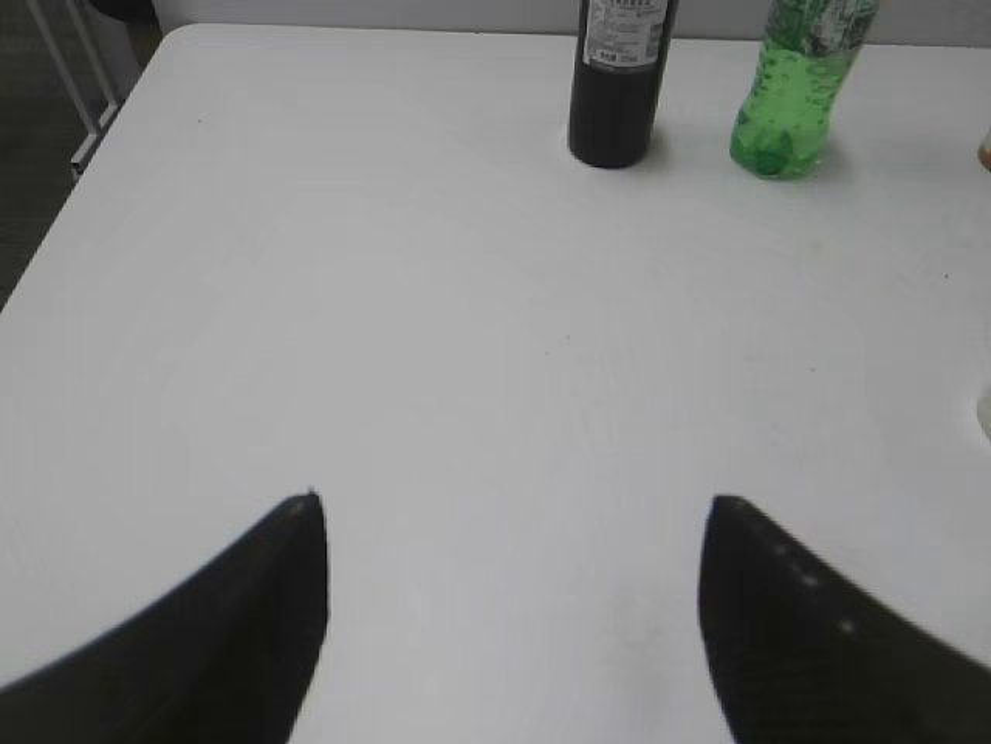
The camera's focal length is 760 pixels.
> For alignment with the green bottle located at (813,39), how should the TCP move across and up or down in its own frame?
Right: 18.3 centimetres, up: 8.1 centimetres
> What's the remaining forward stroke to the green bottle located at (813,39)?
39.2 centimetres
